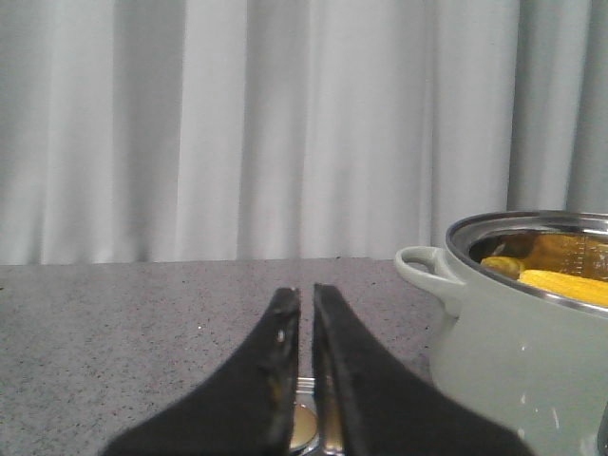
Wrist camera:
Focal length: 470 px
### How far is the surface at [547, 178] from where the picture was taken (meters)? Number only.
0.730

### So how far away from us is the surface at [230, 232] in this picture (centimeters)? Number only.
69.6

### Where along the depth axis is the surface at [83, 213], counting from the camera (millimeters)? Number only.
678

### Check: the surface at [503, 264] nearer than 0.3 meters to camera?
No

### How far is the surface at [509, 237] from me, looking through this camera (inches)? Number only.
16.7

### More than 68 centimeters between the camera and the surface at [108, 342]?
No

